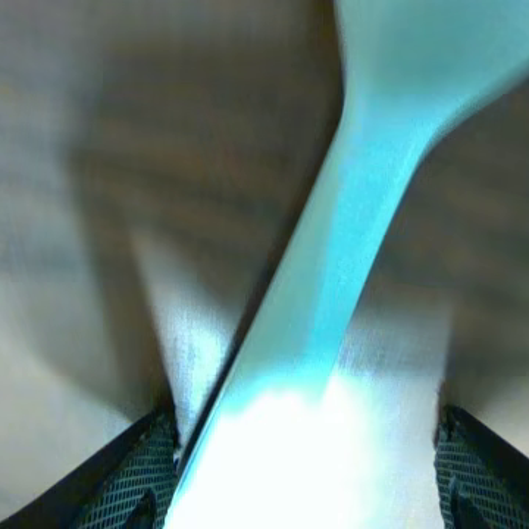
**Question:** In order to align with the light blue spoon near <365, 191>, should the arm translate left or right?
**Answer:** right

